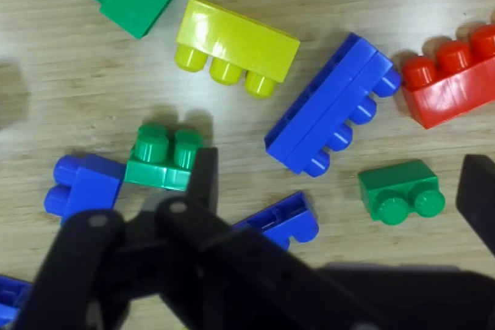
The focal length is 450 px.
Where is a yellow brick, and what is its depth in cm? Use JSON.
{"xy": [249, 47], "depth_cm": 36.4}
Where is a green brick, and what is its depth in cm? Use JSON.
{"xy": [160, 164], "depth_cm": 35.6}
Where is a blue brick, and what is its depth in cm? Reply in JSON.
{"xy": [89, 176], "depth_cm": 38.5}
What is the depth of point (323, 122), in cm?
39.0
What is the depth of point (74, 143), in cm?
41.2
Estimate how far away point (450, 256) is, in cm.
48.2
